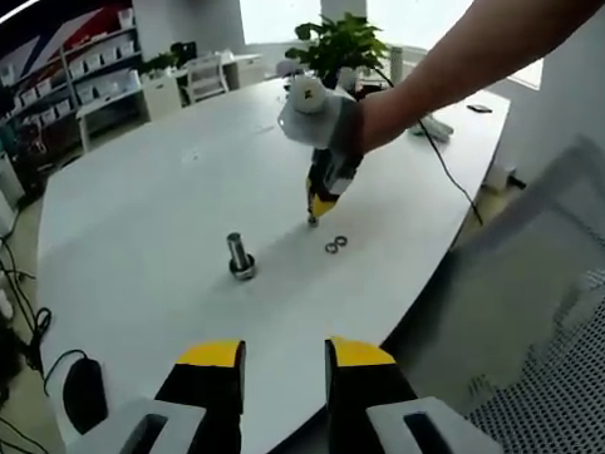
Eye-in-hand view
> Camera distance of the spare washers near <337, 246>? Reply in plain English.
0.392 m.
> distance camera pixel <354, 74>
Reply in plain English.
Maybe 0.941 m.
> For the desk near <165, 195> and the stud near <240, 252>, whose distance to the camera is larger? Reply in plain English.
It would be the desk.
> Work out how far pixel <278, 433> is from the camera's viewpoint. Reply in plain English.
Close to 0.206 m.
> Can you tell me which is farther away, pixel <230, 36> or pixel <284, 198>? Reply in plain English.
Pixel <230, 36> is the more distant one.
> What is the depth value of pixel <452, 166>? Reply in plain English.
Estimated at 0.565 m.
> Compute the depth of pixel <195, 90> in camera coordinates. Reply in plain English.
That's 2.671 m.
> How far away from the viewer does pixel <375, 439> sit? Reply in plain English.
Close to 0.050 m.
